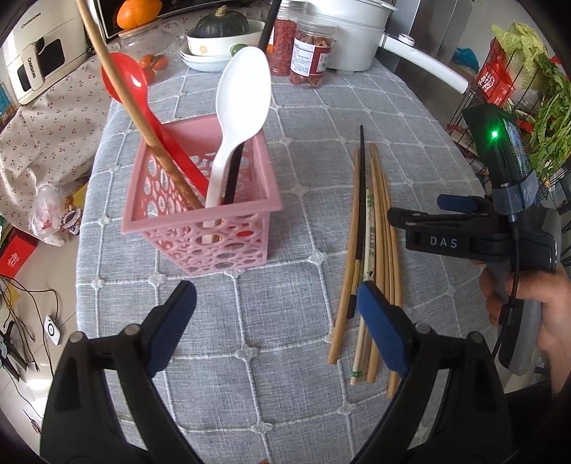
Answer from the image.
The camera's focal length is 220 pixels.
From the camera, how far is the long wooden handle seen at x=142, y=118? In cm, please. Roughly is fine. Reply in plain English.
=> Seen from the camera, the long wooden handle seen at x=142, y=118 lies at a depth of 10 cm.
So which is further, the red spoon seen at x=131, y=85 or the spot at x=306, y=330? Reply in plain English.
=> Of the red spoon seen at x=131, y=85 and the spot at x=306, y=330, the one with the larger depth is the spot at x=306, y=330.
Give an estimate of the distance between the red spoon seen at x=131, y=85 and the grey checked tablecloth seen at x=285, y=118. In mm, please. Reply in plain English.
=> The red spoon seen at x=131, y=85 and the grey checked tablecloth seen at x=285, y=118 sit about 209 mm from each other.
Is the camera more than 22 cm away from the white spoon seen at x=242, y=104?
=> no
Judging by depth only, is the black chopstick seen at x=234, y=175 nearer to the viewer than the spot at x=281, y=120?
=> yes
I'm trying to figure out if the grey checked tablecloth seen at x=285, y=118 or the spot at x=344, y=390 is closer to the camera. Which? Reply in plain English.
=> For the grey checked tablecloth seen at x=285, y=118 versus the spot at x=344, y=390, closer to the camera is the spot at x=344, y=390.
